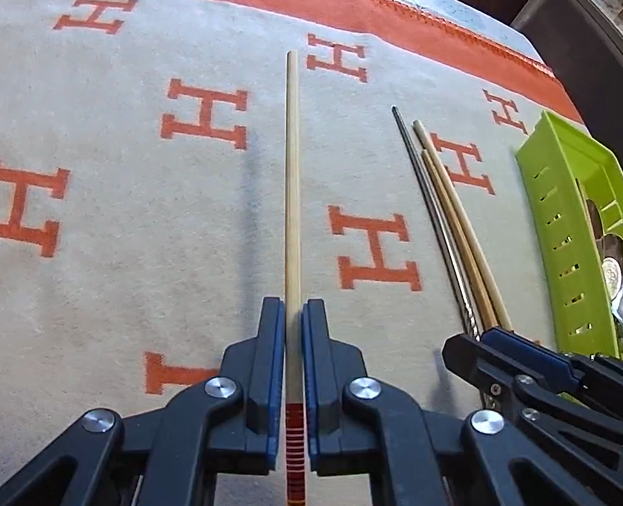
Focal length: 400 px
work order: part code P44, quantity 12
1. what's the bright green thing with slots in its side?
it's a plastic basket holding some utensils.
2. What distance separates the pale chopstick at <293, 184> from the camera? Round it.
15 cm
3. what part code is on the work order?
P44
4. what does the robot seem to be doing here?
it seems to be picking up or sorting chopsticks on a table.
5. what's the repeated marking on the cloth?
orange letter h shapes
